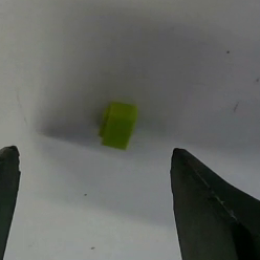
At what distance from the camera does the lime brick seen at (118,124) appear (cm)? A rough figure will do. 15
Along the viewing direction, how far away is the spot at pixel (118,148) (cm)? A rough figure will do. 16
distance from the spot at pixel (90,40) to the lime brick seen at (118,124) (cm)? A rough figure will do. 3
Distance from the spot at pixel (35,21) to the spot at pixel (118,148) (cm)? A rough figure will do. 6
